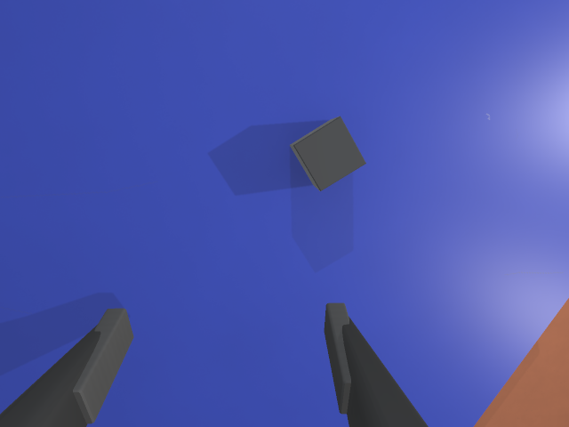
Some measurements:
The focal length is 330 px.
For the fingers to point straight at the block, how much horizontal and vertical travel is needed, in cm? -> Adjust 4.4 cm to the right and 5.1 cm up.
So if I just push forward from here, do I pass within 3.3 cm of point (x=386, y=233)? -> No.
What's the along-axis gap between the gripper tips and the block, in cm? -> 5.0 cm in the pointing direction.
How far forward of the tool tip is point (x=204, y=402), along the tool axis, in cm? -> Roughly 3.4 cm.
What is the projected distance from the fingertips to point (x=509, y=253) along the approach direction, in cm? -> Point (x=509, y=253): 6.0 cm.
